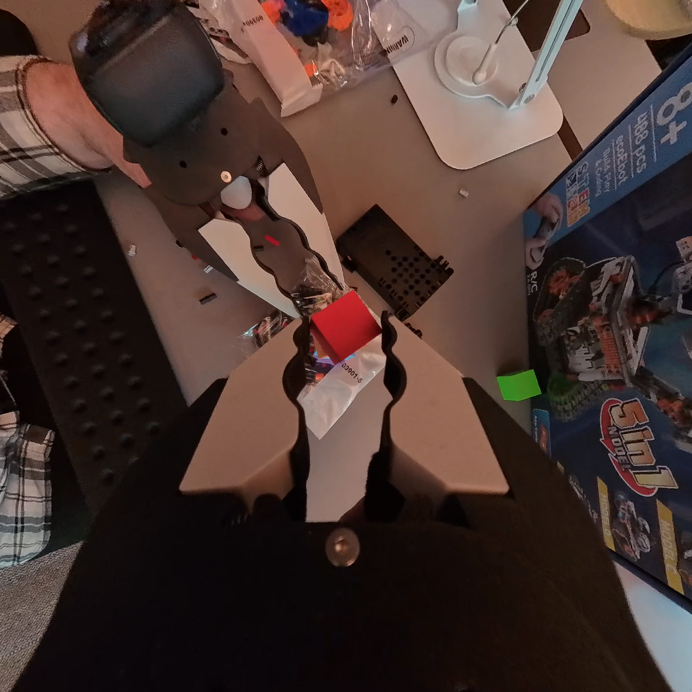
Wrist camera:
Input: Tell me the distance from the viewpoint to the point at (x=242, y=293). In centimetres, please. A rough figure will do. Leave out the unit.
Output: 29
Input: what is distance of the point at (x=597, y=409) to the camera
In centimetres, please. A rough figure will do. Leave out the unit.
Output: 22
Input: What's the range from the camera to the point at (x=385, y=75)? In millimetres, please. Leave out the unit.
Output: 335
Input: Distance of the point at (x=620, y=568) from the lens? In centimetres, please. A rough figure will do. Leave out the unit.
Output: 29
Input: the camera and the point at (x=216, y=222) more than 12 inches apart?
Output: no
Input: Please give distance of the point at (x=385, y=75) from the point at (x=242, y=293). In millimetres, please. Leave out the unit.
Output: 303
